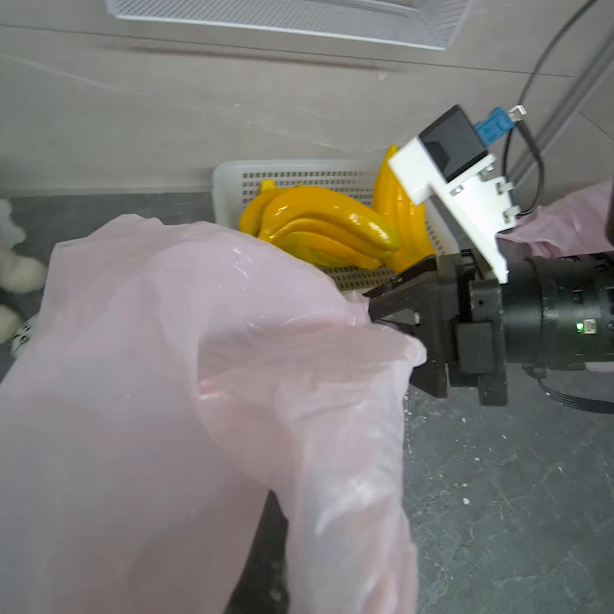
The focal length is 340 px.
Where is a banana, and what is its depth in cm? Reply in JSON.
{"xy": [309, 201], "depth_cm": 43.4}
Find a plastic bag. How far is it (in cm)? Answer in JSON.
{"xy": [565, 228], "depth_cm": 68.0}
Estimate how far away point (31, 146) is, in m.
0.553
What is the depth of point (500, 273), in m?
0.191
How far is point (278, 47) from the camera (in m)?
0.536
